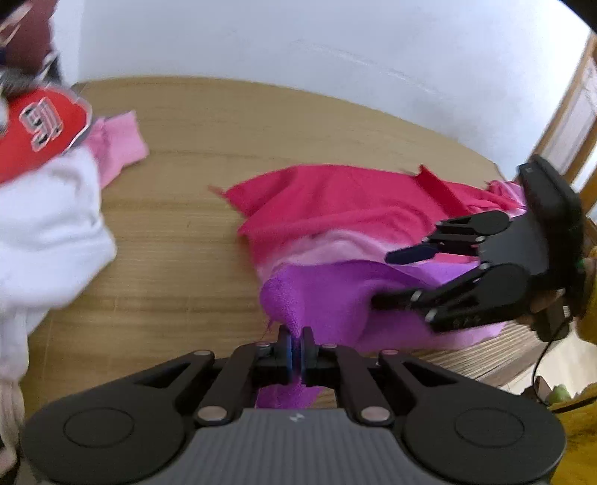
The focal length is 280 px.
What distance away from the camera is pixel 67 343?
7.22 inches

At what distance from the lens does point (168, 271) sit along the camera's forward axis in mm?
260

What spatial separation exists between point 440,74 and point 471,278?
833 millimetres

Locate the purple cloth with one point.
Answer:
(328,295)

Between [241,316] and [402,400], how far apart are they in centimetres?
20.4

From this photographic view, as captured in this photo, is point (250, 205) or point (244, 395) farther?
point (250, 205)

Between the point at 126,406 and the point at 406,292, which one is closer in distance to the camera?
the point at 126,406

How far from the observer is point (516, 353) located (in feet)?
1.026

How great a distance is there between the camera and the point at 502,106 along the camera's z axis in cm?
74.8

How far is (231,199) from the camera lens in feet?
1.132

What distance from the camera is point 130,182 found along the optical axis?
1.067 feet

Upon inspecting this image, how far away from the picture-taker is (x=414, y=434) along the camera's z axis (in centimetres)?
4.8

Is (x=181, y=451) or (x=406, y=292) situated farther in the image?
(x=406, y=292)

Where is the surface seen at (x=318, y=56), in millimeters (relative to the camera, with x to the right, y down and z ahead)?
(57, -553, 607)

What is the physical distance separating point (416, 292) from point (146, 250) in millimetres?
268

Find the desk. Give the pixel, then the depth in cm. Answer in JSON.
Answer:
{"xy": [187, 242], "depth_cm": 29.1}

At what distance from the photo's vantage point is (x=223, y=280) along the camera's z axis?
0.274 m

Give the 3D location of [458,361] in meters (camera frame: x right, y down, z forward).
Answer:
(0.195, 0.122, 0.281)

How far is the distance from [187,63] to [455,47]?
0.790 m
